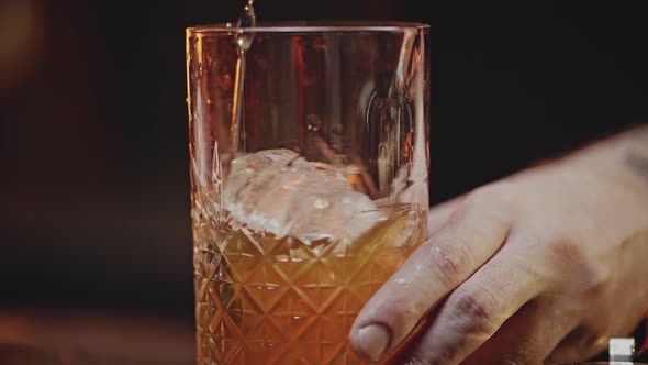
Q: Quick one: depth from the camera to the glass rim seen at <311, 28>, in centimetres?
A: 46
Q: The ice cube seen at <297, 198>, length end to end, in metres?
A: 0.06
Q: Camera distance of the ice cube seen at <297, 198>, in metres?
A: 0.47
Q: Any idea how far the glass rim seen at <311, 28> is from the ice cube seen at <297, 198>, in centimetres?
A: 6
